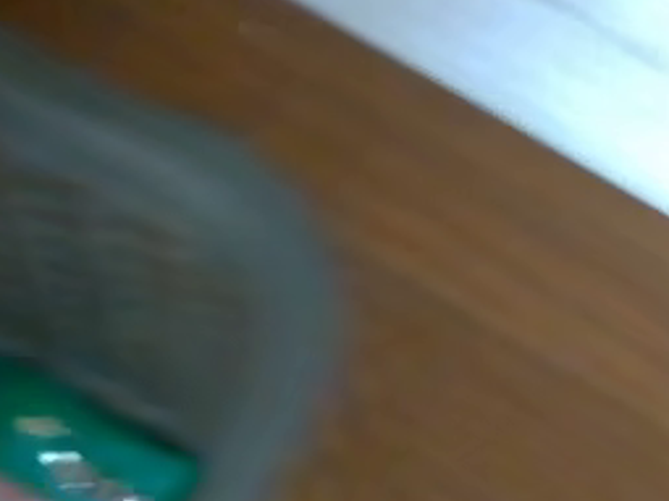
pixel (x=607, y=184) depth estimate = 62.5 cm
pixel (x=177, y=468) depth = 45.8 cm
pixel (x=515, y=179) range from camera = 62.0 cm
estimated depth of pixel (x=394, y=69) = 65.0 cm
pixel (x=258, y=376) depth from viewpoint = 25.3 cm
lens-to-pixel (x=64, y=297) distance = 41.1 cm
viewer distance to pixel (x=9, y=347) = 49.4 cm
